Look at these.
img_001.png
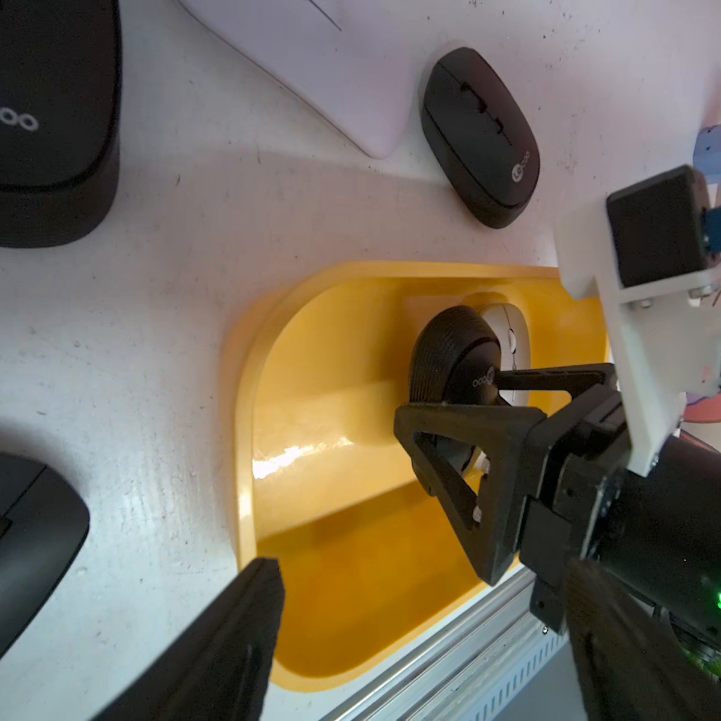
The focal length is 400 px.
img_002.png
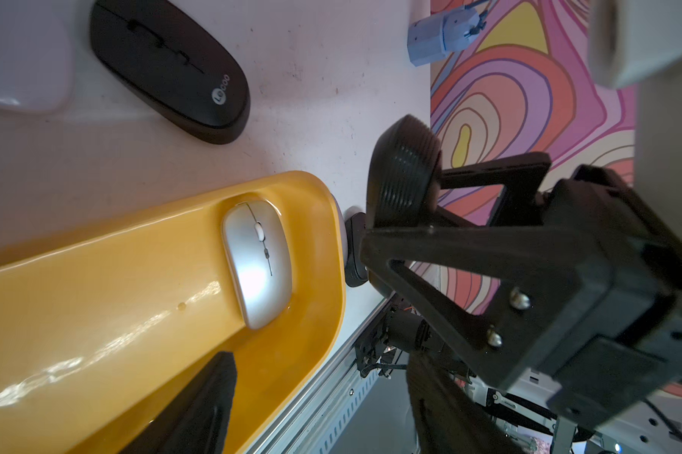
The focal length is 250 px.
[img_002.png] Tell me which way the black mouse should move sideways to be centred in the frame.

Right.

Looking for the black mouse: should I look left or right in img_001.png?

Right.

